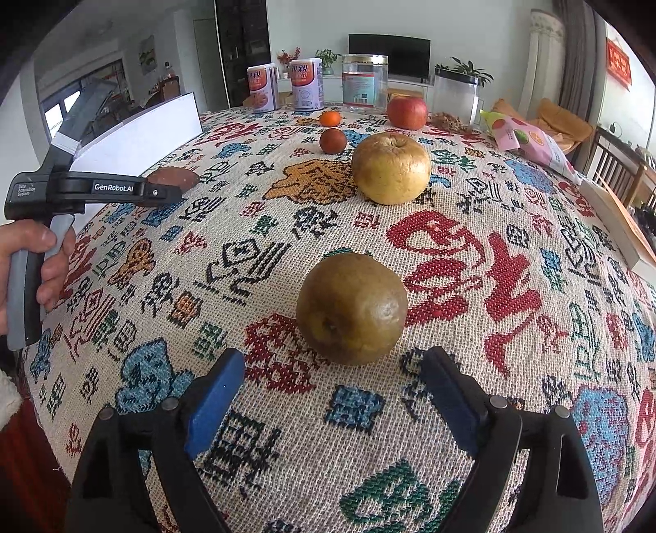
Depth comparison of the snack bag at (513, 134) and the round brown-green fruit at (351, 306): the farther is the snack bag.
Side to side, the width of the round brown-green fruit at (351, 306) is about 5 cm.
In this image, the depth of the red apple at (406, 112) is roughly 31 cm.
